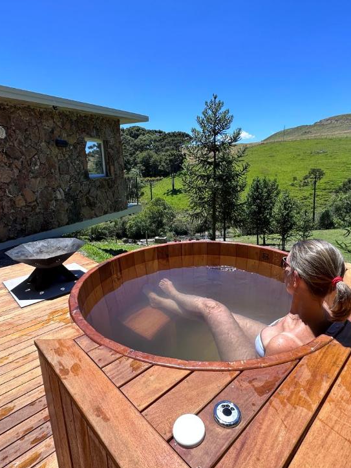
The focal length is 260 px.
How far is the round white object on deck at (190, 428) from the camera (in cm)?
75.5
